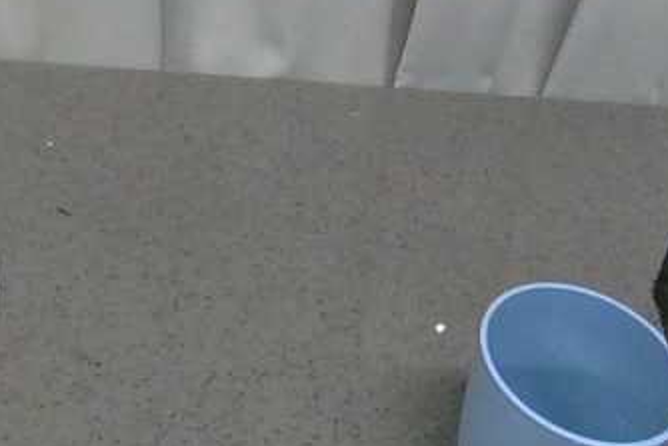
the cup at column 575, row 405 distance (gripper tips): 0.311 m.
